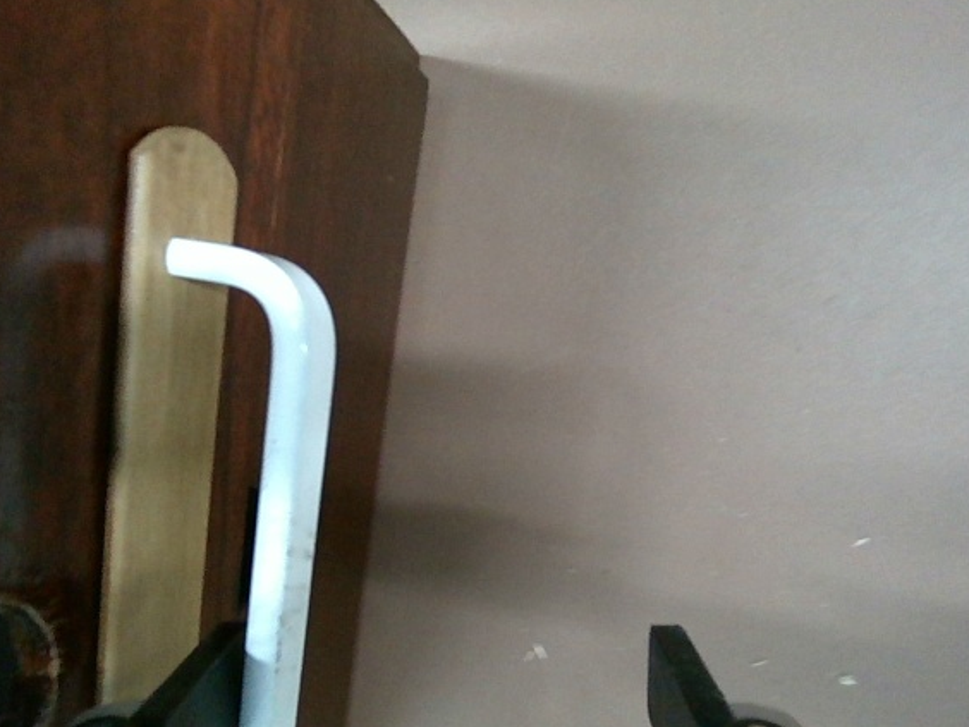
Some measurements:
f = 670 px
shift to point the fingers at the handle at (284, 504) ... Left by 3.0 cm, up by 4.7 cm.
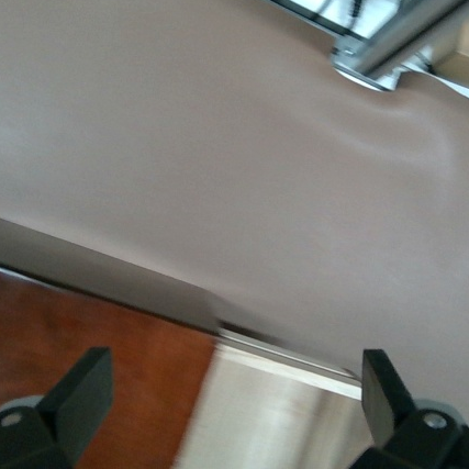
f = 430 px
shift to point the fingers at the pale tray at (271, 420) ... Right by 1.9 cm, down by 21.3 cm.
